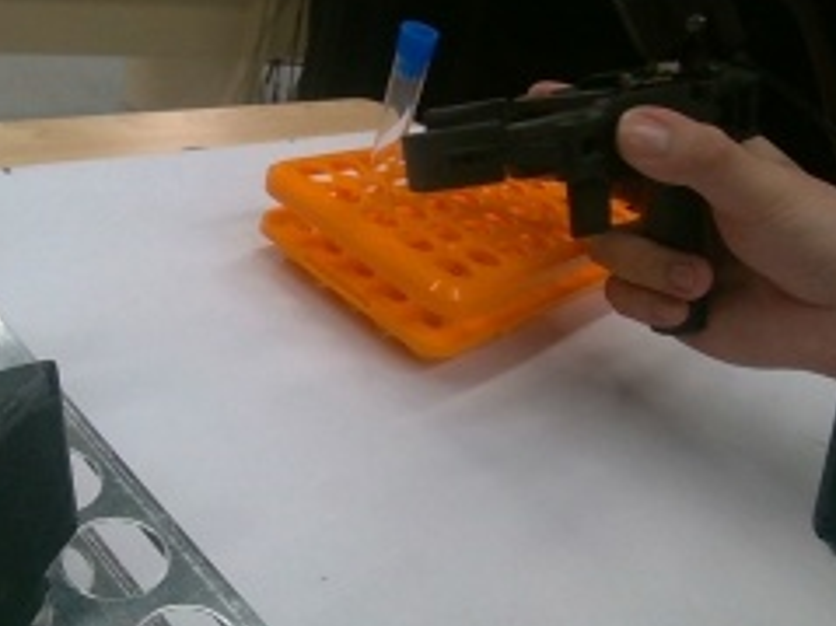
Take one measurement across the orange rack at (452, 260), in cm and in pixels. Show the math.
Physical span ≈ 16.8 cm
Opposite edges: (265, 218), (579, 289)
Apparent span = √((579 − 265)² + (289 − 218)²) = 322 px
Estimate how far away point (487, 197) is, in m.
0.401
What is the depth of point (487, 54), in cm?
131.6
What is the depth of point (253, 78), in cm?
186.1
